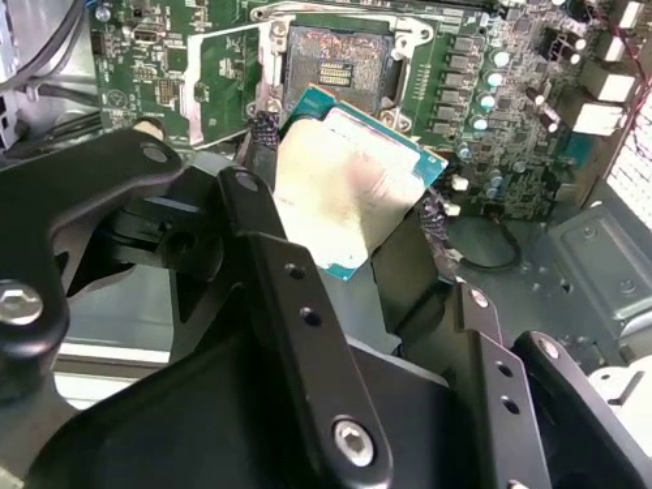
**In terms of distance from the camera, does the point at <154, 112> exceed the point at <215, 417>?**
Yes.

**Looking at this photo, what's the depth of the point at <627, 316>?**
25.1 centimeters.

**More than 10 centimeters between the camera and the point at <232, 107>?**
Yes.

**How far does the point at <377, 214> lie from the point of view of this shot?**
15.2 centimeters.

